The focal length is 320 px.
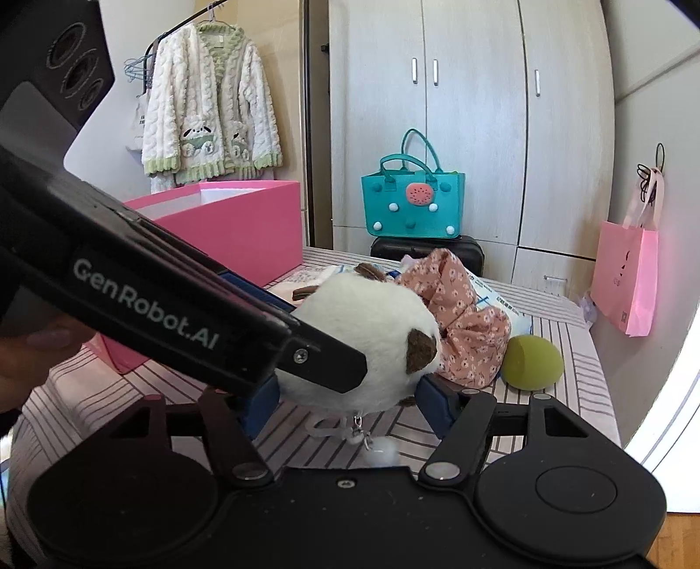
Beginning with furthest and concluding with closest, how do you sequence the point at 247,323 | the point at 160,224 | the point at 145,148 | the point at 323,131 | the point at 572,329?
the point at 323,131 → the point at 145,148 → the point at 572,329 → the point at 160,224 → the point at 247,323

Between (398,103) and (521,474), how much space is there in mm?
1174

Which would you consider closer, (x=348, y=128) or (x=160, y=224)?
(x=160, y=224)

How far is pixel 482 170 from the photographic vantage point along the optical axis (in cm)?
96.9

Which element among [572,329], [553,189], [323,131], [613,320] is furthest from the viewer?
[323,131]

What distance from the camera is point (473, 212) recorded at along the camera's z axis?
3.425ft

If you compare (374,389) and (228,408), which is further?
(374,389)

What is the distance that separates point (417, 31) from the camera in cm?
81.4

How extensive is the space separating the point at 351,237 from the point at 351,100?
524mm

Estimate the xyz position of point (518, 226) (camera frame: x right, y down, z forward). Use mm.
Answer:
(605, -269, 1006)

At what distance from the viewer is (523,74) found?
76.1 cm

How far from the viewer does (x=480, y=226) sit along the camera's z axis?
1056 mm

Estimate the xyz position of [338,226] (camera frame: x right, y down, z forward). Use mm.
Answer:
(-26, -300, 1236)

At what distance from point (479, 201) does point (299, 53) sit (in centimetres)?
95.2

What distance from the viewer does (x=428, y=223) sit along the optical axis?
94.5 cm

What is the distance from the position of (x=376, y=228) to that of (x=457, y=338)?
84.2cm

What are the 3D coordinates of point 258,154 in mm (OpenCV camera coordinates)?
(-340, -586, 1154)

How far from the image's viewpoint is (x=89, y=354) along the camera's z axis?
236mm

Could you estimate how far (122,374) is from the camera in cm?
21.7

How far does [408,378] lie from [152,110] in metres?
1.15

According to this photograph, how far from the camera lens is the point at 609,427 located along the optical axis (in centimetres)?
16.1

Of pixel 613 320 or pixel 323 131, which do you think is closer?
pixel 613 320

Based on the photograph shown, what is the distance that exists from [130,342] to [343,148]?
3.912 feet
